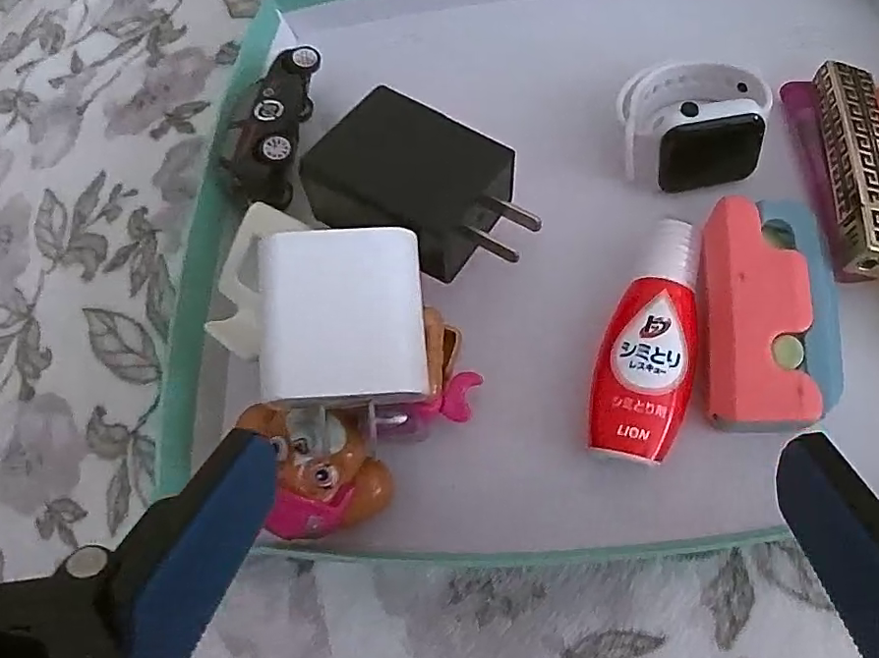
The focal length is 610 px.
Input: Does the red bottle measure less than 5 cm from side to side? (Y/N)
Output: Y
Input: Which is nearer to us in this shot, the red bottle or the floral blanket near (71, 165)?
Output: the red bottle
